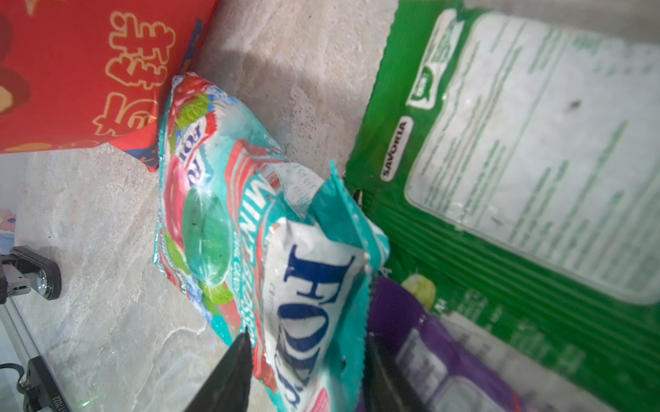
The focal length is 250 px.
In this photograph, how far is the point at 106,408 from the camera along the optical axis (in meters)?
0.232

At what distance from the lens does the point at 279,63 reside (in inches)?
5.33

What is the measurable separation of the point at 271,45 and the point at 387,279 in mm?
128

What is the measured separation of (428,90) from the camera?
8.6 centimetres

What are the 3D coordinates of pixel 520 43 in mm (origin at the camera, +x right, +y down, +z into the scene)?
(50, -40, 72)

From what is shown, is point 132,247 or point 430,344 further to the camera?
point 132,247

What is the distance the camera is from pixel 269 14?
0.137 meters

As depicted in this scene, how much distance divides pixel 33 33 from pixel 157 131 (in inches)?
2.43

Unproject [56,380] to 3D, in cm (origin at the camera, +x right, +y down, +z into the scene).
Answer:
(-33.6, 20.2, 28.3)

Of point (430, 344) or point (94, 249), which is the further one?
point (94, 249)

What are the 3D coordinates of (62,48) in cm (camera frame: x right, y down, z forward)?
(-9.5, -5.3, 8.1)

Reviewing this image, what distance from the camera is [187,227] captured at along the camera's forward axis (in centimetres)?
11.1

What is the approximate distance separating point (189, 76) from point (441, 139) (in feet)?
0.386

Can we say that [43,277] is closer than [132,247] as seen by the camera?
No

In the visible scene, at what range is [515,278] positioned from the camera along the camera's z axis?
0.237 feet

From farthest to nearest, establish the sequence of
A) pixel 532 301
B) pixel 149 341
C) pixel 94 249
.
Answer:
pixel 94 249
pixel 149 341
pixel 532 301

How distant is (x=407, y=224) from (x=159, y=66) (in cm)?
12.9

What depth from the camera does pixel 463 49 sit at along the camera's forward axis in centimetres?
8.0

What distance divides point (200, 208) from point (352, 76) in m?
0.088

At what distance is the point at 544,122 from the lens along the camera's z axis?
2.68 inches

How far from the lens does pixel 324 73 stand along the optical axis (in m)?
0.125

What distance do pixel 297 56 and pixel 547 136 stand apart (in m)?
0.111

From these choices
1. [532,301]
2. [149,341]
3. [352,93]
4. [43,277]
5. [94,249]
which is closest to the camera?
[532,301]
